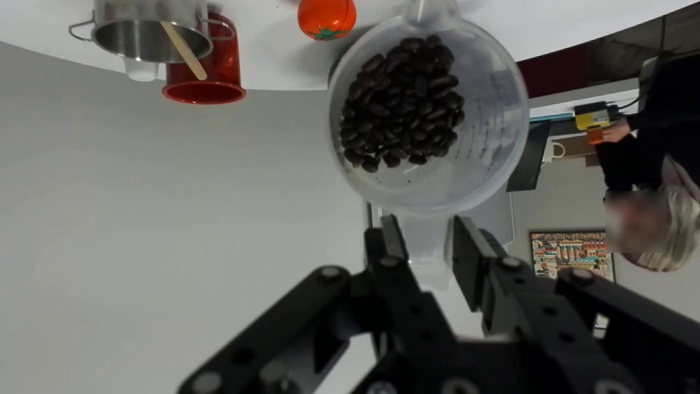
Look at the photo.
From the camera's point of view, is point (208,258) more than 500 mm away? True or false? True.
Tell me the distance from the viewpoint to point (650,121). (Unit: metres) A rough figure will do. I'd estimate 1.14 m.
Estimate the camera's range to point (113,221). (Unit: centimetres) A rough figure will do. 70 cm or so.
